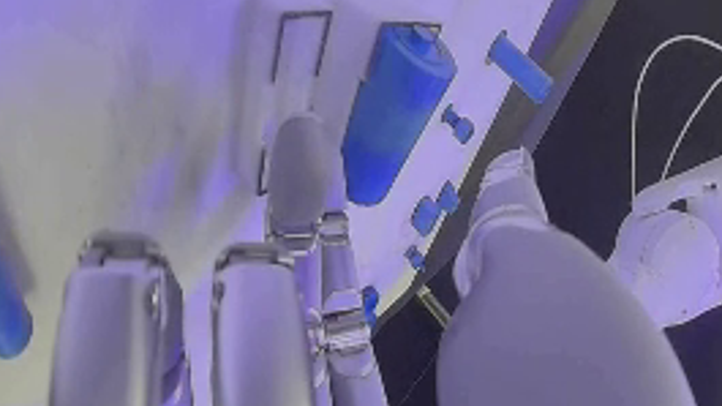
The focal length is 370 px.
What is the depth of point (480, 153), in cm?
39.1
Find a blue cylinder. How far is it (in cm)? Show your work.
Pixel: (390, 107)
Edge pixels: (354, 99), (425, 125)
Apparent size = sqrt((425 - 354)^2 + (125 - 99)^2) = 76 px
True size: about 3.0 cm
Depth = focal length * true size / apparent size = 370 * 3.0 / 76 = 14.6 cm
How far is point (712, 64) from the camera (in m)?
0.491
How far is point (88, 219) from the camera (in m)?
0.084
